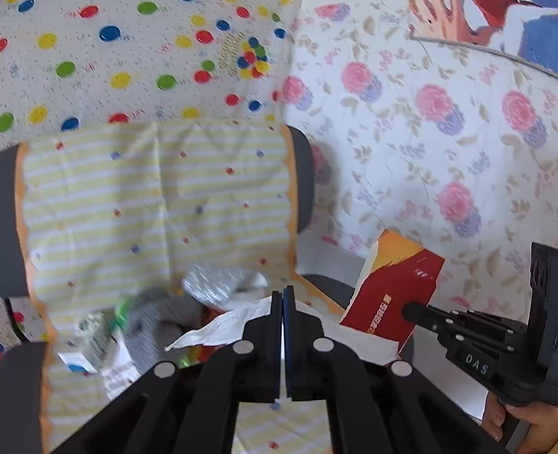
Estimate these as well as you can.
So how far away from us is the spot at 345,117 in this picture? About 71.9 centimeters
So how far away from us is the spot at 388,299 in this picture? About 21.7 centimeters
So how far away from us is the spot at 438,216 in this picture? About 58.8 centimeters
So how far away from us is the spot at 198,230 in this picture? About 45.0 centimeters
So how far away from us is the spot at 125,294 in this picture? About 38.4 centimeters
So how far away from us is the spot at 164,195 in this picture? About 39.3 centimeters
